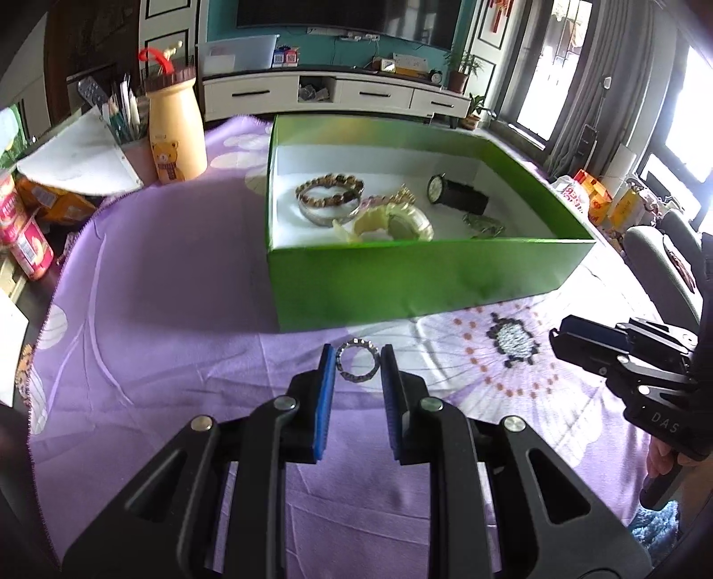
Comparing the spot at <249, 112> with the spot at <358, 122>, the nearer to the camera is the spot at <358, 122>.
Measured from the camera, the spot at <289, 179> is 11.1 inches away.
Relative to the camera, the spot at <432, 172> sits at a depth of 12.9 inches.
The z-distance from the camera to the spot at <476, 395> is 6.2 inches.
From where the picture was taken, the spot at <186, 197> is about 9.6 inches away.
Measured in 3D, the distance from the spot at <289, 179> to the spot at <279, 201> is 1.8 inches.
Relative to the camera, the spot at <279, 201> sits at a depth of 9.9 inches.
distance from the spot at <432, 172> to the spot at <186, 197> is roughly 11.8 inches
